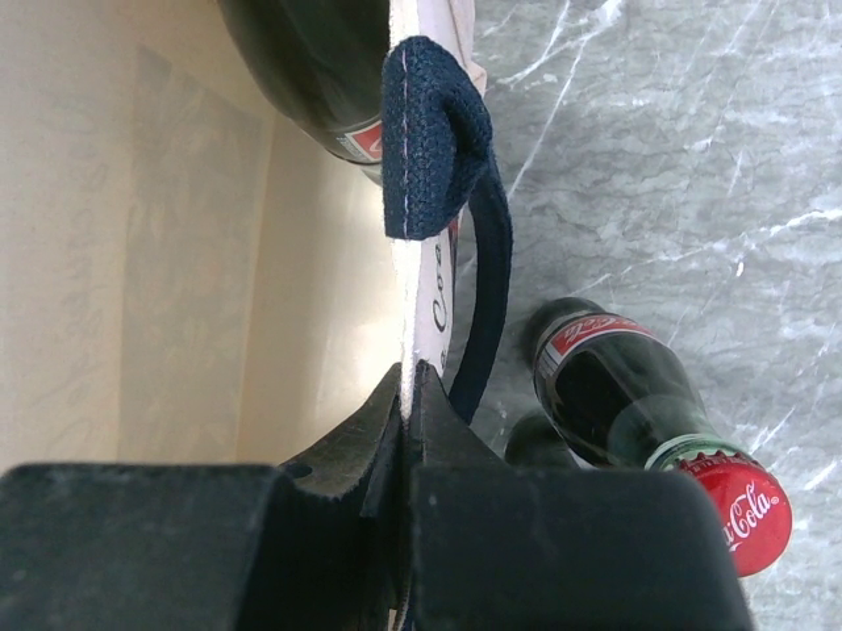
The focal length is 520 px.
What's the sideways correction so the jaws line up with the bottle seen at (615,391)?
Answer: right 0.067 m
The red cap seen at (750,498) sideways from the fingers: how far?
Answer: right 0.074 m
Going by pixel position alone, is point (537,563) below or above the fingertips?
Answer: below
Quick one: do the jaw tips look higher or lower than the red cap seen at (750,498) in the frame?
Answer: higher
